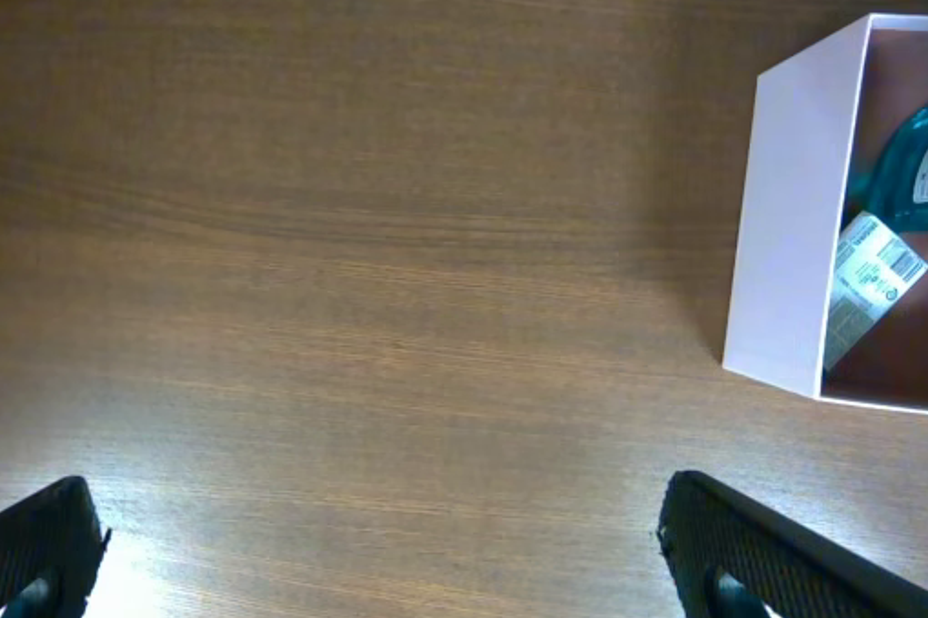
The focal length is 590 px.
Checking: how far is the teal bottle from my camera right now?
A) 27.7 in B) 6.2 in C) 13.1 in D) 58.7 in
C)
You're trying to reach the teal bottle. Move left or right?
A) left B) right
B)
